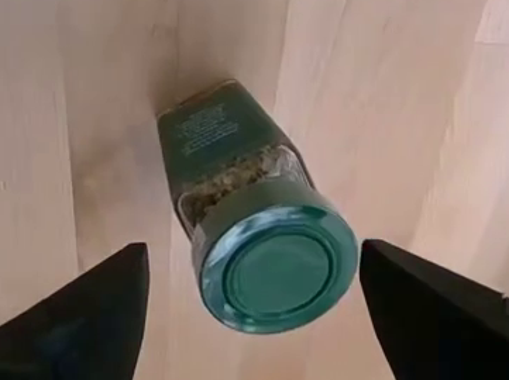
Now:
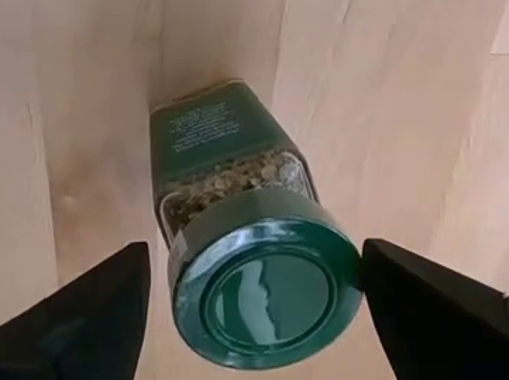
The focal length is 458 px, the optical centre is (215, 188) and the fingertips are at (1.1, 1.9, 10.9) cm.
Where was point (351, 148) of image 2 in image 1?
[347, 135]
